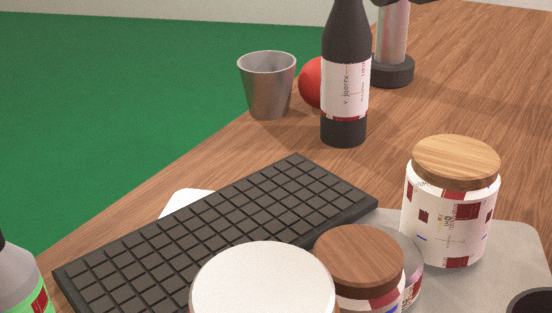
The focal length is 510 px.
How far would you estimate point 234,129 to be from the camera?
0.708m

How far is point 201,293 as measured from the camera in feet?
0.862

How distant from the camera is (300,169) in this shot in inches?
23.25

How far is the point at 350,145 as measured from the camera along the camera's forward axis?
0.654 metres

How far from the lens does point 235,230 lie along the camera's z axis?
50.3cm

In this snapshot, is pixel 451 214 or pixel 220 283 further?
pixel 451 214

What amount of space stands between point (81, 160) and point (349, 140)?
177.8 centimetres

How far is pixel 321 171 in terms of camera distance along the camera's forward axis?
0.583 meters

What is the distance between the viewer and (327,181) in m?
0.566

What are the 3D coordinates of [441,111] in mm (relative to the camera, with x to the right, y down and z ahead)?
(235, -63, 730)

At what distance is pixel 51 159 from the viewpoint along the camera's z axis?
86.30 inches

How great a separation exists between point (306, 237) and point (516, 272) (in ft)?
0.631

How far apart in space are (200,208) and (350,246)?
228 millimetres

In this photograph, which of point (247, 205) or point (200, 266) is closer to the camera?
point (200, 266)

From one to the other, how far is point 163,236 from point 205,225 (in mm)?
42

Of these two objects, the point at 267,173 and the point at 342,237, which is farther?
the point at 267,173

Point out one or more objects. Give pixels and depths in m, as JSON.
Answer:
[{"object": "jar", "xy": [363, 268], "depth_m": 0.328}, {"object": "cup", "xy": [267, 86], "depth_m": 0.688}, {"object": "keyboard", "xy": [206, 230], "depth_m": 0.504}]

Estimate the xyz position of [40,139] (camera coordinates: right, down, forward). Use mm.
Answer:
(-1071, -79, 2342)
